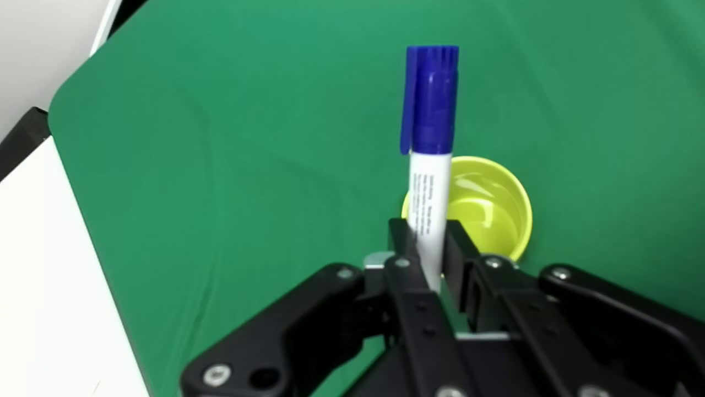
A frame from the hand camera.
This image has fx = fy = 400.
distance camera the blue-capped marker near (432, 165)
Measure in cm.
14.9 centimetres
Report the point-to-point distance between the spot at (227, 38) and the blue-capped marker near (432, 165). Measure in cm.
46.9 centimetres
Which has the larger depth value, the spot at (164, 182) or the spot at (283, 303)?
the spot at (164, 182)
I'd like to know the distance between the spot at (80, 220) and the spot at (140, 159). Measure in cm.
11.9 centimetres
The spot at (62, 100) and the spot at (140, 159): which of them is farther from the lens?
the spot at (62, 100)
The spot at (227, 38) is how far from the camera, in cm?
52.7 centimetres
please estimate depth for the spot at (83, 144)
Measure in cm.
56.9 centimetres
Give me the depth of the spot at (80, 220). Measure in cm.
53.7 centimetres
